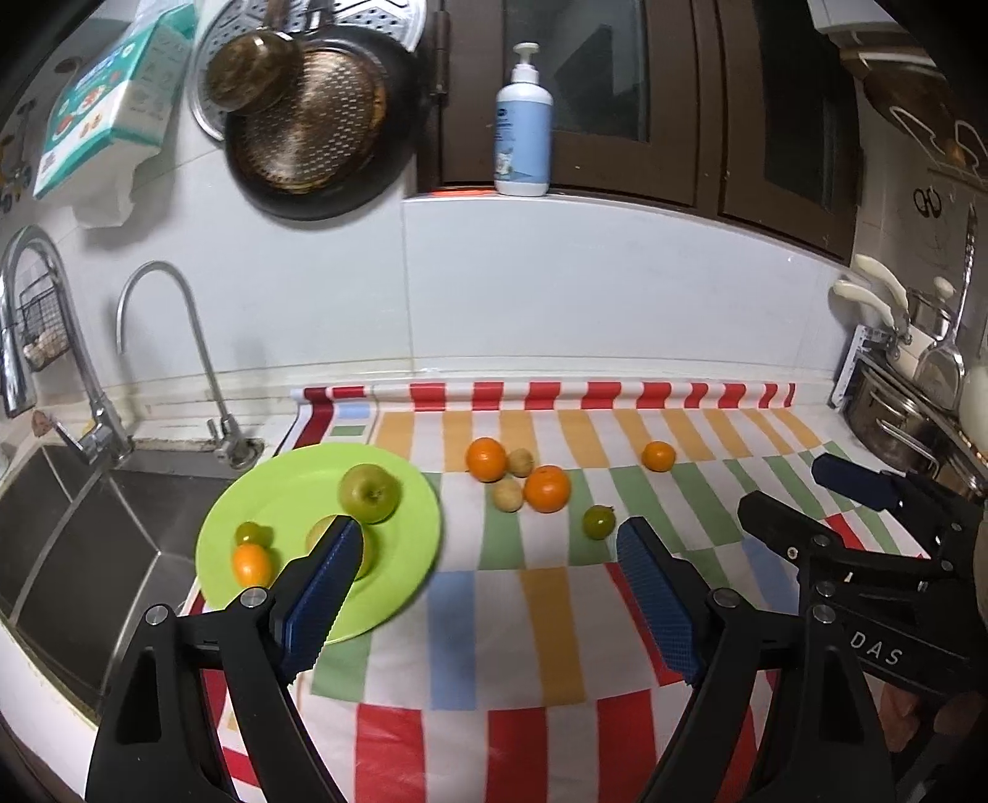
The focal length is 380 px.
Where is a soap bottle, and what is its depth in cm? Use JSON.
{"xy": [523, 124], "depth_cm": 30.5}
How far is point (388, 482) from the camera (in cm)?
30.1
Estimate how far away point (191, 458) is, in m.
0.39
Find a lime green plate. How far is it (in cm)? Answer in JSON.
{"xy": [408, 544], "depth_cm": 27.9}
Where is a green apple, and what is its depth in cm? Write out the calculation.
Position in the image: (369, 493)
Endpoints: (343, 476), (395, 511)
Apparent size = sqrt((395 - 343)^2 + (511 - 476)^2) = 63 px
Actual size: about 5.1 cm
Depth = focal length * actual size / apparent size = 380 * 5.1 / 63 = 30.8 cm
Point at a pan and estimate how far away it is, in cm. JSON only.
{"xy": [309, 130], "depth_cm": 25.1}
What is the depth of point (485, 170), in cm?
38.5
